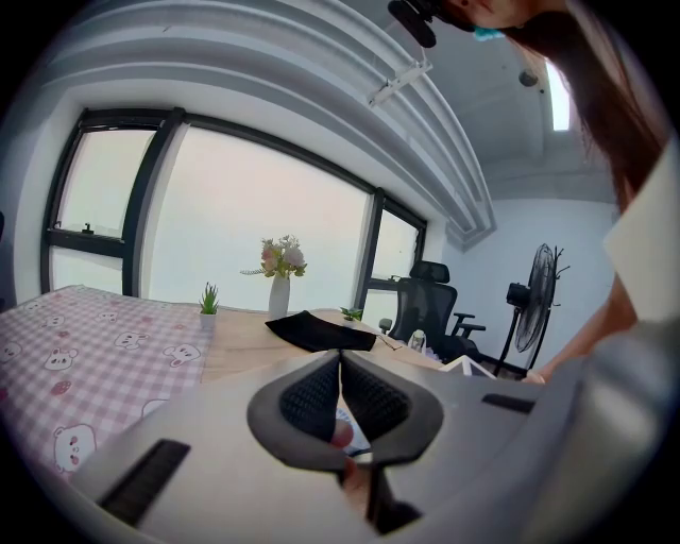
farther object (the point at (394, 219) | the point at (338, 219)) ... the point at (394, 219)
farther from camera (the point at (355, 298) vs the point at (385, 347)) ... the point at (355, 298)
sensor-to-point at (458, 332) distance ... 1.58 meters
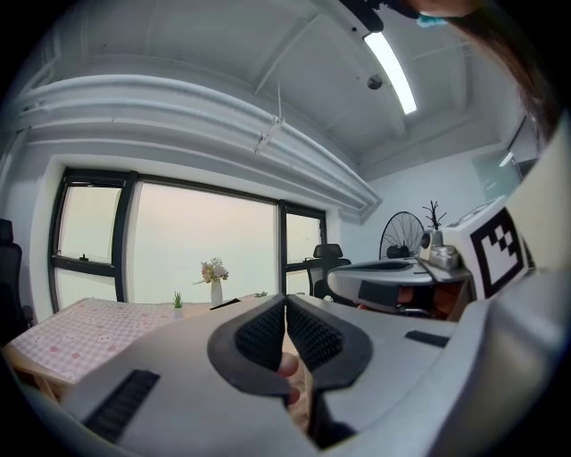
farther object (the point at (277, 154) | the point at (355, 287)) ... the point at (277, 154)
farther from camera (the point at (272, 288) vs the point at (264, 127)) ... the point at (272, 288)
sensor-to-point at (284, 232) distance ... 1.73 meters
